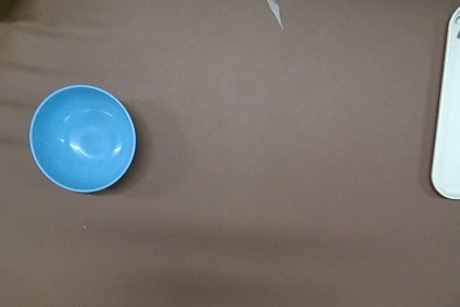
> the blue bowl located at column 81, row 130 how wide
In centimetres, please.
around 13.1 cm
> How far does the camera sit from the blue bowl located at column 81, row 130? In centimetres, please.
around 56.4 cm
